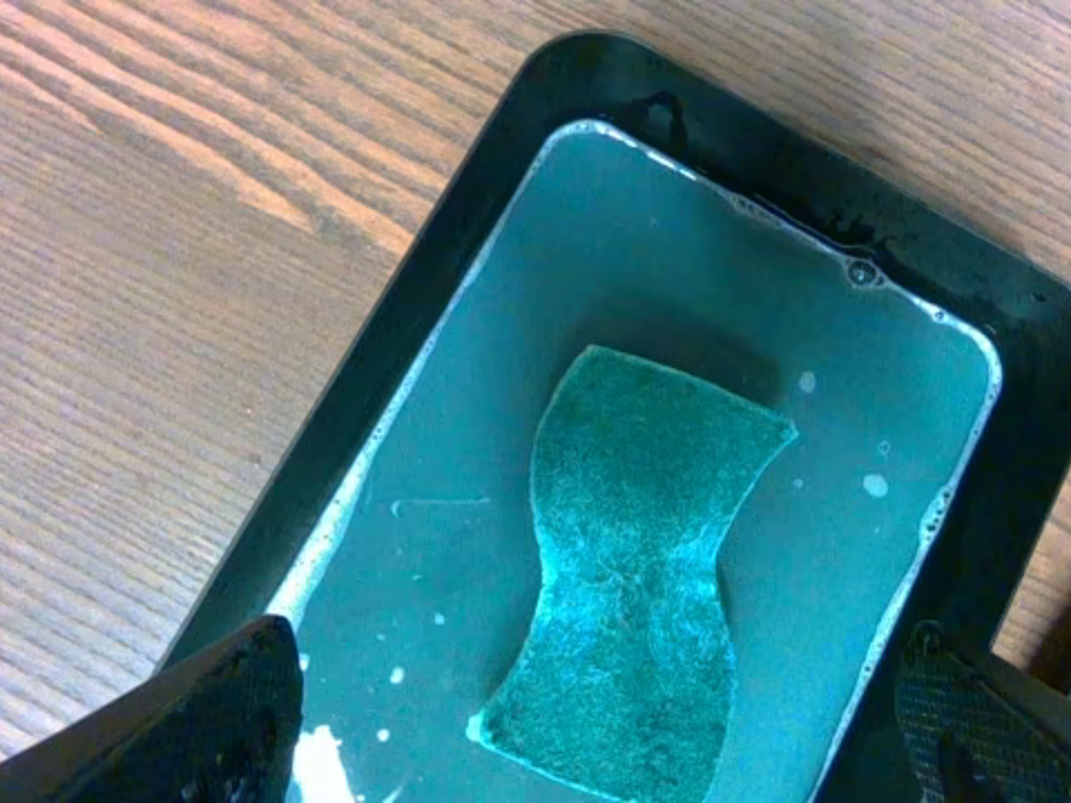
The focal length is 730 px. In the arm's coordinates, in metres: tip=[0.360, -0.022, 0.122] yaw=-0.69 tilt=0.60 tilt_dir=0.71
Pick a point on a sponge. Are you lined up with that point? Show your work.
Sponge: at (641, 556)
Where the gripper would land, going straight down: (554, 576)
Offset right in the picture ≈ 0.023 m
Offset up in the picture ≈ 0.006 m
Picture right, in the arm's axes = (cos(yaw), sin(yaw)) = (cos(-0.69), sin(-0.69)) = (0.771, -0.637)
Picture up, in the arm's axes = (-sin(yaw), cos(yaw)) = (0.637, 0.771)
Move = offset right * picture right + offset up * picture up = 0.023 * (0.771, -0.637) + 0.006 * (0.637, 0.771) = (0.022, -0.010) m
Target = tip + move = (0.360, -0.022) + (0.022, -0.010) = (0.382, -0.032) m
Length of the move = sqrt(0.022^2 + (-0.010)^2) = 0.024 m
Lined up (within 0.02 m)? 0.024 >= 0.02, so no
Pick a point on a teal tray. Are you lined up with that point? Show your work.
Teal tray: at (440, 424)
Where the gripper would land, going straight down: (554, 576)
Offset right in the picture ≈ -0.034 m
Offset up in the picture ≈ 0.043 m
Picture right, in the arm's axes = (cos(yaw), sin(yaw)) = (cos(-0.69), sin(-0.69)) = (0.771, -0.637)
Picture up, in the arm's axes = (-sin(yaw), cos(yaw)) = (0.637, 0.771)
Move = offset right * picture right + offset up * picture up = -0.034 * (0.771, -0.637) + 0.043 * (0.637, 0.771) = (0.001, 0.055) m
Target = tip + move = (0.360, -0.022) + (0.001, 0.055) = (0.361, 0.033) m
Length of the move = sqrt(0.001^2 + 0.055^2) = 0.055 m
Lined up (within 0.02 m)? 0.055 >= 0.02, so no
